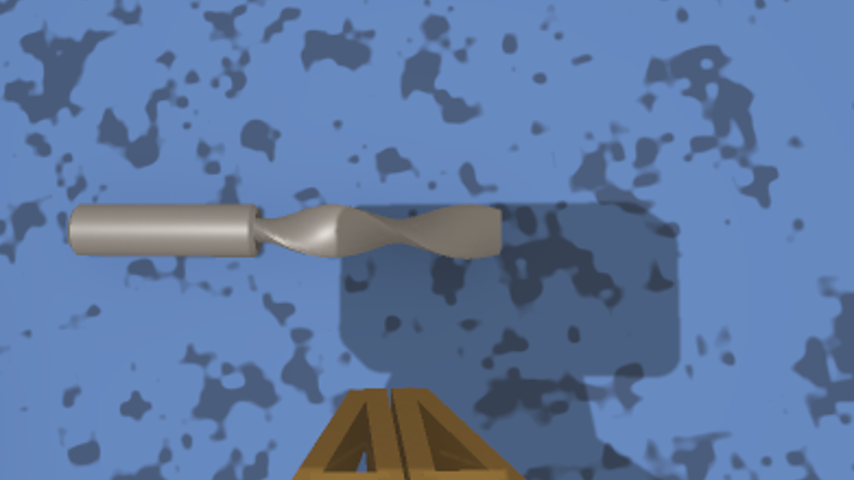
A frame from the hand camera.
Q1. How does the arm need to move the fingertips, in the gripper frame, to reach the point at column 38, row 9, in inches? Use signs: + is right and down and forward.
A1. [-2.7, -0.7, 4.7]

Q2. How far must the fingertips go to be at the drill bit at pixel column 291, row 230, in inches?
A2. 3.2

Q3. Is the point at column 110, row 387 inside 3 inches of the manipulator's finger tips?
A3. No.

